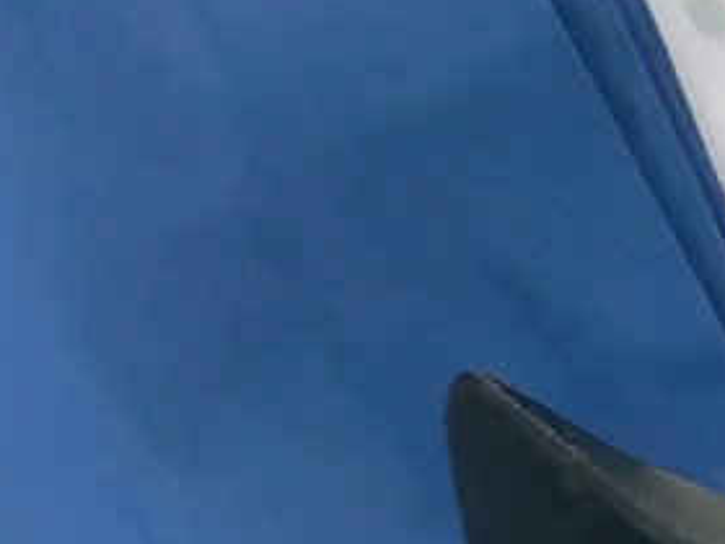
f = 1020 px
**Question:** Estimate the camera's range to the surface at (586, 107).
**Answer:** Approx. 0.228 m.

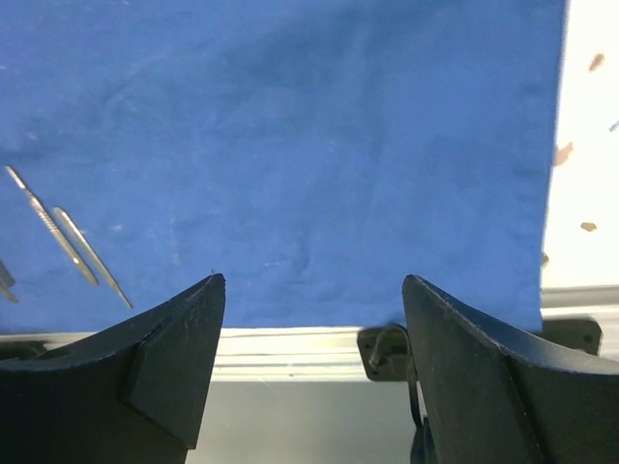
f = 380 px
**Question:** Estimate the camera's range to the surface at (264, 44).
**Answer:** Approx. 0.222 m.

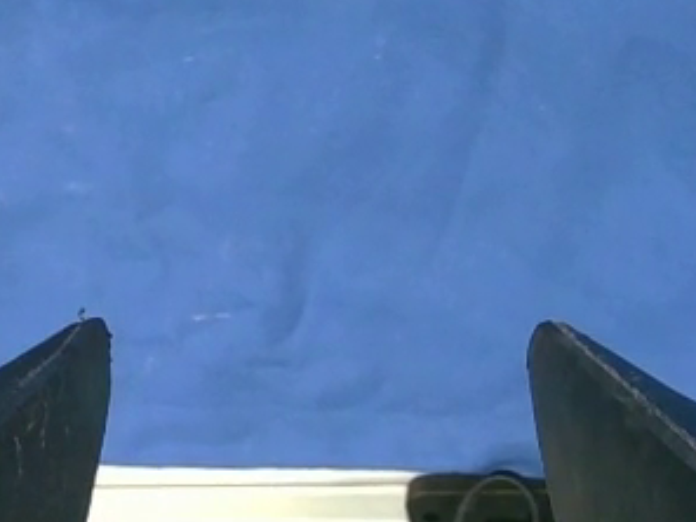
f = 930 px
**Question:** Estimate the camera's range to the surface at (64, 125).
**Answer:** Approx. 0.287 m.

